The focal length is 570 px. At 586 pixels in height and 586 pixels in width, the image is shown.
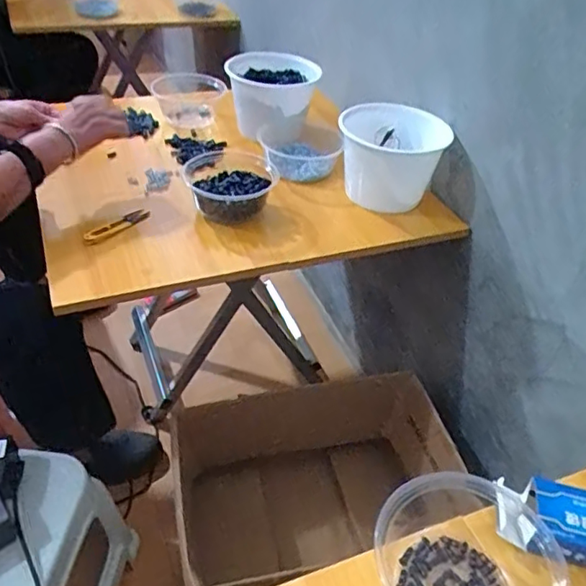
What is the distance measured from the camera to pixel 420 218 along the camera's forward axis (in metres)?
0.876

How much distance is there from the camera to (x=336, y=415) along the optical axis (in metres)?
1.033

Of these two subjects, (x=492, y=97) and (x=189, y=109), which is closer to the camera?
(x=492, y=97)

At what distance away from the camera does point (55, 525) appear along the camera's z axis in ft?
2.370

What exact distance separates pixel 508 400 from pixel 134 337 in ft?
2.806

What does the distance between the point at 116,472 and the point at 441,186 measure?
0.755m

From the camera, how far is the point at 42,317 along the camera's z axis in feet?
2.773

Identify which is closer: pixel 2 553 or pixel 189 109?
pixel 2 553

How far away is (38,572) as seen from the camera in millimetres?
672

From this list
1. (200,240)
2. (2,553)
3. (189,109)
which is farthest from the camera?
(189,109)

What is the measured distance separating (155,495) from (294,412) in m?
0.312

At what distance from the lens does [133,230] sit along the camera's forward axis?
0.852m

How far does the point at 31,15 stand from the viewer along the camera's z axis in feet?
5.047

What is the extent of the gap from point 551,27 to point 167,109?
752 millimetres

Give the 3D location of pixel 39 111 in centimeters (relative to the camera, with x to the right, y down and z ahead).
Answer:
(-47.5, -34.0, 106.5)

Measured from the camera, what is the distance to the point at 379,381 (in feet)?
3.344

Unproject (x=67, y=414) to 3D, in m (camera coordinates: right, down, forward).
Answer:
(-0.376, 0.202, 0.947)

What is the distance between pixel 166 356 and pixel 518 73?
954mm

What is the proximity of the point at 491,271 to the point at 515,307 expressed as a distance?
77mm

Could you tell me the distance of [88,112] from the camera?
2.726ft

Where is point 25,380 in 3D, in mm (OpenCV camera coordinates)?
(-419, 137, 892)

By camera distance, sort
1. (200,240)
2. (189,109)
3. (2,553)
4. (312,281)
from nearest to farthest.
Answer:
1. (2,553)
2. (200,240)
3. (189,109)
4. (312,281)

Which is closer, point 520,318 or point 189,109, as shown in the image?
point 520,318
